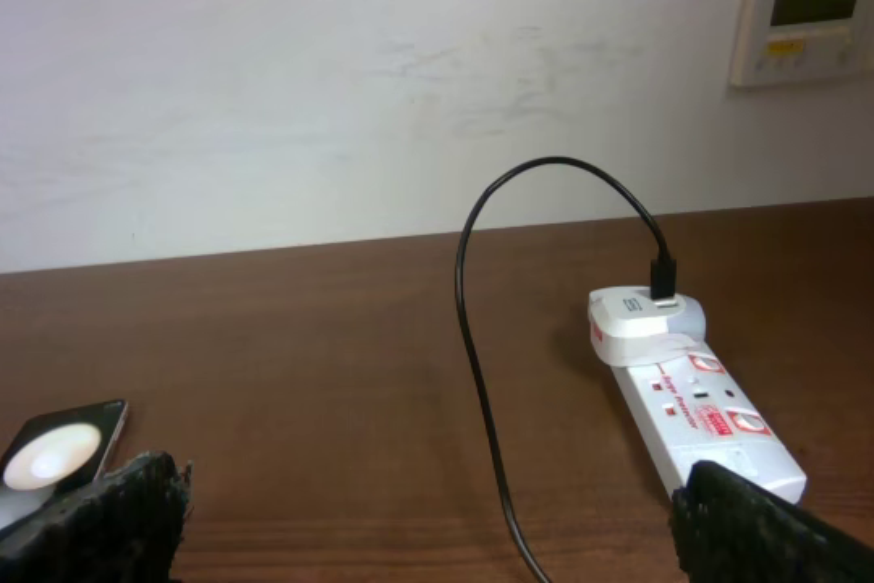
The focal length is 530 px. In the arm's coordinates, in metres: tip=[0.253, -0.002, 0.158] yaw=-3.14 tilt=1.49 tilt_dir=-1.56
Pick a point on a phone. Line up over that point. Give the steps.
Phone: at (54, 460)
Going straight down, the gripper lands: below the image
Gap right in the image ≈ -0.266 m
Gap up in the image ≈ 0.173 m
Image right, in the arm's axes = (cos(yaw), sin(yaw)) = (cos(-3.14), sin(-3.14)) = (-1.000, -0.002)
Image up, in the arm's axes = (-sin(yaw), cos(yaw)) = (0.002, -1.000)
Move = gap right · image right + gap up · image up = -0.266 · (-1.000, -0.002) + 0.173 · (0.002, -1.000) = (0.266, -0.172) m
Target = tip + move = (0.253, -0.002) + (0.266, -0.172) = (0.519, -0.174) m
Distance to move = √(0.266² + (-0.172)²) = 0.317 m
Lined up before the move (within 0.02 m)? 0.317 ≥ 0.02, so no
